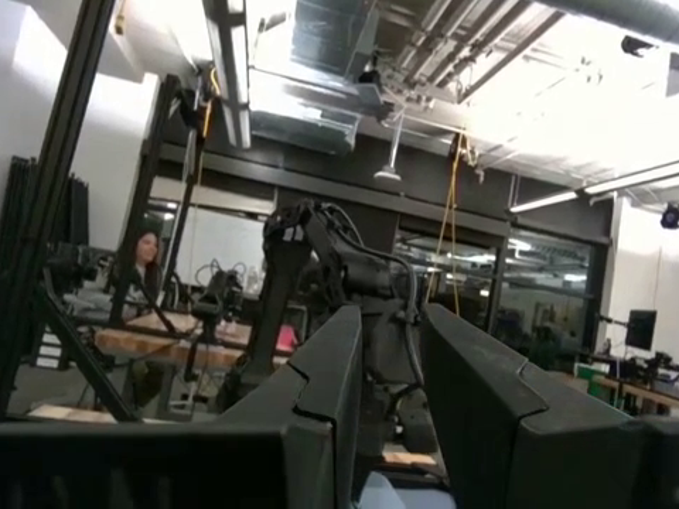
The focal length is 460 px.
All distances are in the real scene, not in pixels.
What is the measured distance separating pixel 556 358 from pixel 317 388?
5.653m

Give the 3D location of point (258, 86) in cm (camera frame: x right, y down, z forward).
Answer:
(-65.8, -136.4, 374.0)

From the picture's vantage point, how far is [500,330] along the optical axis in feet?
16.342

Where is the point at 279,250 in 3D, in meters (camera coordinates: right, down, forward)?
(-0.093, -0.006, 0.721)

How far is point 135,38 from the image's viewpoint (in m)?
3.782

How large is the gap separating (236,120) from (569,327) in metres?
4.150

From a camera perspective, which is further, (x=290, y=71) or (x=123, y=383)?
(x=290, y=71)

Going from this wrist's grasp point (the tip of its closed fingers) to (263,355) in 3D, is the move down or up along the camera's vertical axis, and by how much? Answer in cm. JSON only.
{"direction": "down", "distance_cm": 14.3}

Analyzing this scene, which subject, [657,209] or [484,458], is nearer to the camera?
[484,458]

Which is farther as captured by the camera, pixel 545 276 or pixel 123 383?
pixel 545 276

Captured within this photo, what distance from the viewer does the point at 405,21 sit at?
2.984 m

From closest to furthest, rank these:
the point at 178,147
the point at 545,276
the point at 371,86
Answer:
1. the point at 371,86
2. the point at 178,147
3. the point at 545,276

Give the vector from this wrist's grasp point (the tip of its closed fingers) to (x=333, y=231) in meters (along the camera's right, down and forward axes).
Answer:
(-0.022, -0.047, 0.475)

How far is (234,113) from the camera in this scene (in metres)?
3.640

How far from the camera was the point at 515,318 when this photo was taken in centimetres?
501.9

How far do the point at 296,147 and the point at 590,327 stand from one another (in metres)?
3.862

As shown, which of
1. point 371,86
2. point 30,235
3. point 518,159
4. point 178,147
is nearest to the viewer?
point 30,235

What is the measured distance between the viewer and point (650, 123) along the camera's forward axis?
347.5cm

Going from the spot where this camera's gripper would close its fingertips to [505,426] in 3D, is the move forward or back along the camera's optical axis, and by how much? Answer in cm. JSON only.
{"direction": "back", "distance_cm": 4.6}

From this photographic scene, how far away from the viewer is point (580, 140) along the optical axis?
3.956 metres

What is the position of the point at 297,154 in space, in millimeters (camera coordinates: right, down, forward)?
(-430, -1039, 4795)

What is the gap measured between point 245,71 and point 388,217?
237.4 centimetres

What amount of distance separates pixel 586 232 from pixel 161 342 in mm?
4966

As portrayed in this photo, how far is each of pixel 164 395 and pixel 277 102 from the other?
2.793 m

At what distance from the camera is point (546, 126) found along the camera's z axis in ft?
12.803

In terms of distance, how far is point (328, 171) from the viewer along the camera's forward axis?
15.845 feet

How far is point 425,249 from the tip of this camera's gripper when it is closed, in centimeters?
490.7
